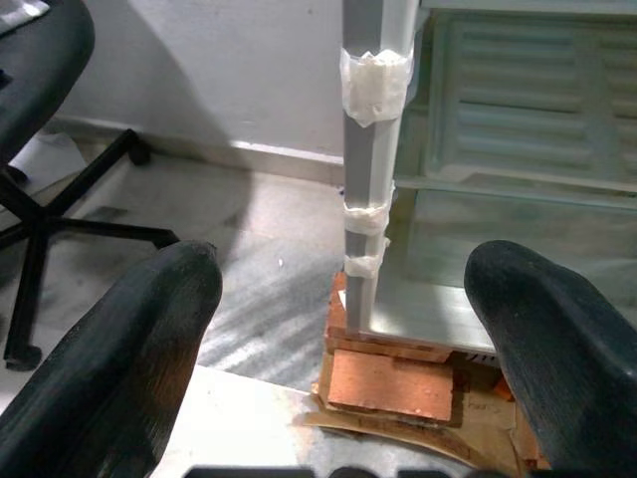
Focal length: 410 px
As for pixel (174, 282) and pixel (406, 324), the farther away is pixel (406, 324).
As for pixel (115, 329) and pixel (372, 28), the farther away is pixel (372, 28).
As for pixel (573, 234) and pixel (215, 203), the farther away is pixel (215, 203).
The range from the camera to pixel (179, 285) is 7.7 centimetres.
